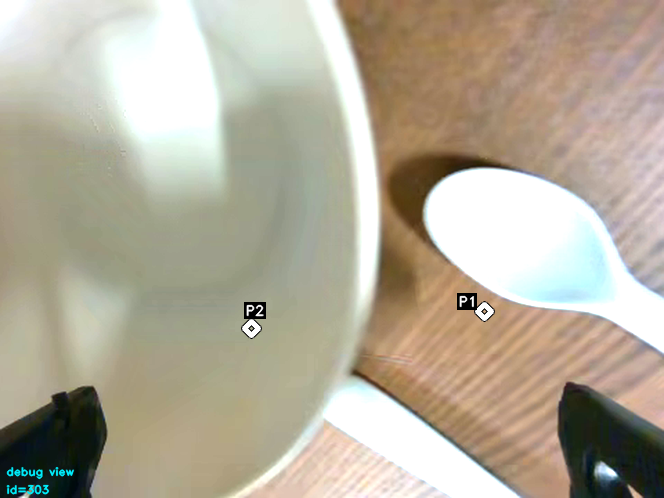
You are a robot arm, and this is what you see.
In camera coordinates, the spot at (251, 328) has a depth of 16 centimetres.
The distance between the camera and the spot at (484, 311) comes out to 14 centimetres.
